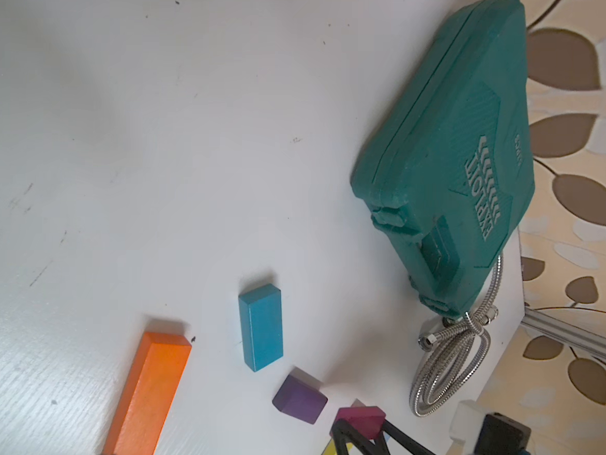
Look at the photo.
I want to know how far the pink block at (365,417) is from the light blue block at (262,301). Tell me briefly. Answer: 0.189 m or so.
Figure out the length of the light blue block at (262,301). Tell me briefly. Answer: Best guess, 0.061 m.
Is the light blue block at (262,301) farther from the camera than the long orange block at (158,362), or is it the other way around? Answer in a sentence. Answer: The light blue block is more distant.
Compute the depth of the pink block at (365,417) in camera coordinates. Tell me briefly. Answer: Around 0.360 m.
